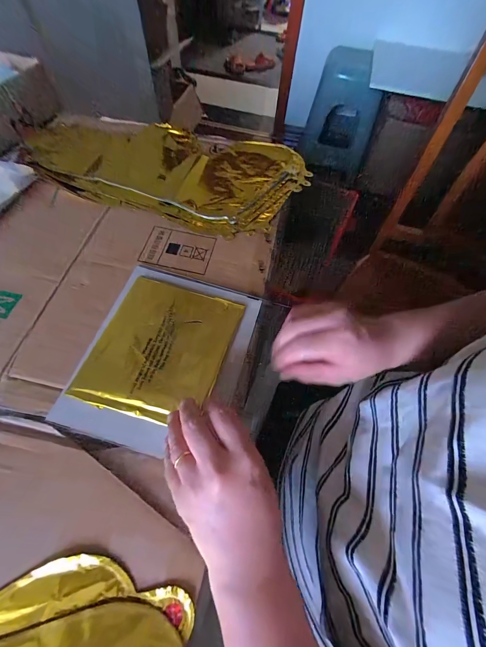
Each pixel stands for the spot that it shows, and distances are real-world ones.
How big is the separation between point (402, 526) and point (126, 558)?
20.7 centimetres

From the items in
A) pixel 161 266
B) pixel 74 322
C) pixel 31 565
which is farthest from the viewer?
pixel 161 266

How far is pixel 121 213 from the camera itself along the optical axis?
15.38 inches

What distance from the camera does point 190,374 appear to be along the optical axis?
28.5 centimetres

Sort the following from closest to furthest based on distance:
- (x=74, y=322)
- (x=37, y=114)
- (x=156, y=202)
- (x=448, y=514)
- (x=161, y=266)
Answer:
(x=448, y=514), (x=74, y=322), (x=161, y=266), (x=156, y=202), (x=37, y=114)

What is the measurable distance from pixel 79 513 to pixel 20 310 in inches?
9.10

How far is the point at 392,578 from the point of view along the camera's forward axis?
0.557ft

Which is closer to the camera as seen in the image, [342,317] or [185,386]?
[342,317]

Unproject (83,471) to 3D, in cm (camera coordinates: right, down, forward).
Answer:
(-14.3, 13.3, 24.5)

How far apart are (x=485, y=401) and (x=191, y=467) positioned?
199 mm

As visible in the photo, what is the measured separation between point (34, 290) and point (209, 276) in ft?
0.69

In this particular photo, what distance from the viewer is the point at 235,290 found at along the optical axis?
34.1cm

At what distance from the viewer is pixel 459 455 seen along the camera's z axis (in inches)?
6.37

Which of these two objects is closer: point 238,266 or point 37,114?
point 238,266

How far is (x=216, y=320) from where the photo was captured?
31.6 cm

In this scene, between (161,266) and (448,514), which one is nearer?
(448,514)

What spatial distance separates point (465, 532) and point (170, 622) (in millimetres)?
210

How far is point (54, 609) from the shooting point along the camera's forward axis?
7.89 inches

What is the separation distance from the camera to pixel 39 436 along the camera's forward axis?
25.7 centimetres

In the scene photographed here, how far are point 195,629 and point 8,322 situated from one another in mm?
341

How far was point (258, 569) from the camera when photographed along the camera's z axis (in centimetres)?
17.4

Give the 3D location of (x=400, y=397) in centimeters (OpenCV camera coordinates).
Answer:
(14.0, 6.6, 24.3)

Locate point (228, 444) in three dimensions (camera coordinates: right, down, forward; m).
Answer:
(-0.010, 0.088, 0.200)
